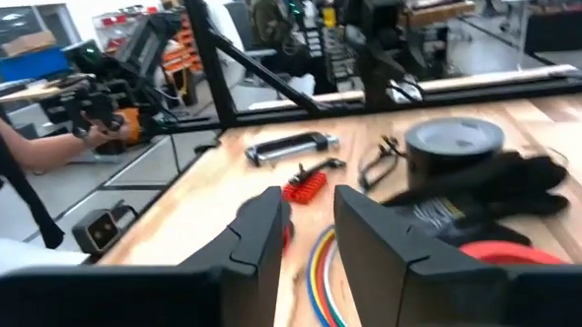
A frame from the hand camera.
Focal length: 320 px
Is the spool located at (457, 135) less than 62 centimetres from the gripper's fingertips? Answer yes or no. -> Yes
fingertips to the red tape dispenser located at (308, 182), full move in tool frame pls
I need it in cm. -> 3.7 centimetres to the right, then 15.7 centimetres down, then 32.3 centimetres forward
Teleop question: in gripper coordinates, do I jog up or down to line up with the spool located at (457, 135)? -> Down
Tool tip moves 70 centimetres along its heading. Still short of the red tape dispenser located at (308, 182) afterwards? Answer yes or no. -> No
